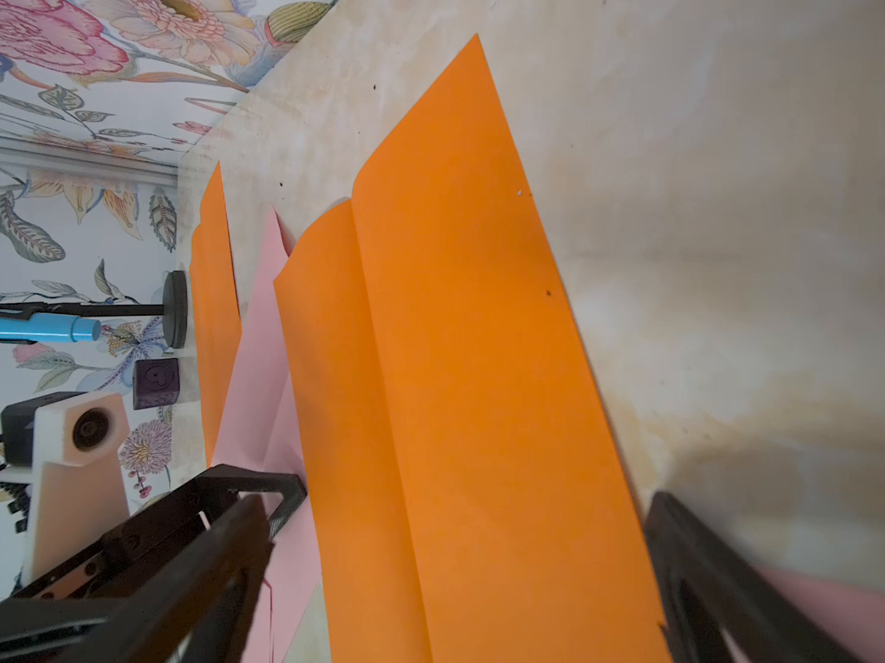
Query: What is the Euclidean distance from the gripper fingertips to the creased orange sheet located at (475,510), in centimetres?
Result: roughly 5.2 cm
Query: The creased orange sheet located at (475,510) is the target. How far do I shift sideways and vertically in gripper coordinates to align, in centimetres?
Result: Move the gripper 0.6 cm right and 3.9 cm down.
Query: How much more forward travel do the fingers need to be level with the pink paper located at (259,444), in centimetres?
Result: Estimated 17.4 cm.
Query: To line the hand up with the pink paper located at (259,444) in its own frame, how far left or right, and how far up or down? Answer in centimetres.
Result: In the end effector's frame, pointing the fingers straight at the pink paper located at (259,444) calls for a shift of 15.7 cm left and 15.7 cm down.
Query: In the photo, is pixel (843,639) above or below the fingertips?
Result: Pixel (843,639) appears below the fingertips in the photo.
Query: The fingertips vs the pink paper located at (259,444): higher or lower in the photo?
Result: In the photo, the fingertips appear lower than the pink paper located at (259,444).
